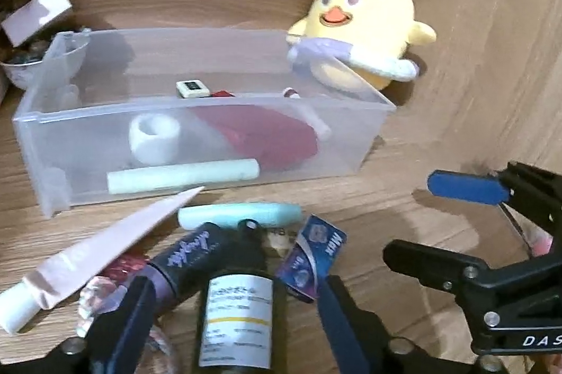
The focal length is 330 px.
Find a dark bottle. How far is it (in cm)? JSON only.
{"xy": [242, 329], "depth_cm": 12.1}
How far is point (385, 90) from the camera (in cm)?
44.8
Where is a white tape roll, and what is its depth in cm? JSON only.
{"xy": [153, 133], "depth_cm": 18.2}
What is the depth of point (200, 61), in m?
0.31
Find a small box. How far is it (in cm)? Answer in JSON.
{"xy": [310, 260], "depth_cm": 18.5}
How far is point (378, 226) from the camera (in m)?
0.23
